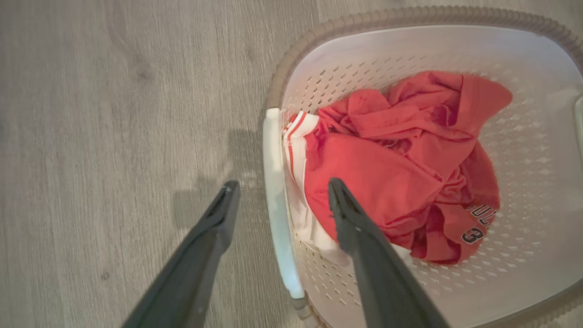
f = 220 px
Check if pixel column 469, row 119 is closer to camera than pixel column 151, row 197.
yep
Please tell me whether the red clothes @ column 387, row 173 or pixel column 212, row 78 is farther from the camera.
Pixel column 212, row 78 is more distant.
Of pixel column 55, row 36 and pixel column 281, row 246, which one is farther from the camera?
Pixel column 55, row 36 is further away.
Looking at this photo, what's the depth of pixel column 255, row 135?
The depth is 0.304 metres.
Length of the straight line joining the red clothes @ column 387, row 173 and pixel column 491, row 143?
The distance is about 0.148 metres.
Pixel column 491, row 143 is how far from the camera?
Its depth is about 0.263 metres.
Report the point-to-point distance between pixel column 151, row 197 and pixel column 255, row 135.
0.154 metres
